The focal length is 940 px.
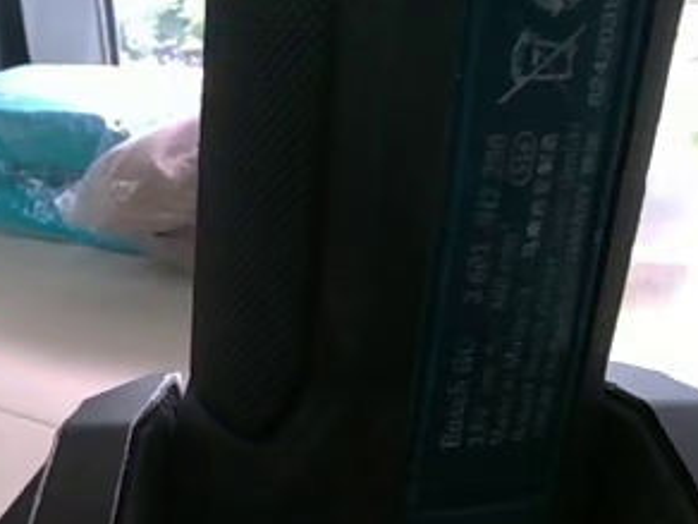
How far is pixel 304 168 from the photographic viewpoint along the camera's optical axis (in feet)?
0.215

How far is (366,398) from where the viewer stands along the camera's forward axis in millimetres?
66

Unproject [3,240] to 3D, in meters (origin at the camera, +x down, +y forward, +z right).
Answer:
(-0.014, 0.582, -0.220)

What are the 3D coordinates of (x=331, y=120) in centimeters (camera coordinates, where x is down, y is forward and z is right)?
(-0.9, 6.4, -0.1)

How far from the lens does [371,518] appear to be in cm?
6.9

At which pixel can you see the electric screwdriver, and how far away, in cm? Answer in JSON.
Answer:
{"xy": [445, 266], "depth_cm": 6.3}

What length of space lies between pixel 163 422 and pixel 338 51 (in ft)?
0.120

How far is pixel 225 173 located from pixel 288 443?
20 millimetres

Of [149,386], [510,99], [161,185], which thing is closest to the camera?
[510,99]

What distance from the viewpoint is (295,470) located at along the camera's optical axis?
0.069 metres

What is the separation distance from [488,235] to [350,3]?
0.018 m

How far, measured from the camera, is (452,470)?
6.9 cm

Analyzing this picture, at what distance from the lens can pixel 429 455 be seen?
67mm

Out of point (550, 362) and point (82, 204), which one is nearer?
point (550, 362)

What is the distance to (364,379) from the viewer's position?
0.066 meters

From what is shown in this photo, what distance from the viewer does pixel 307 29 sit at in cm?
6.4

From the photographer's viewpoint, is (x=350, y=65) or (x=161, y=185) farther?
(x=161, y=185)
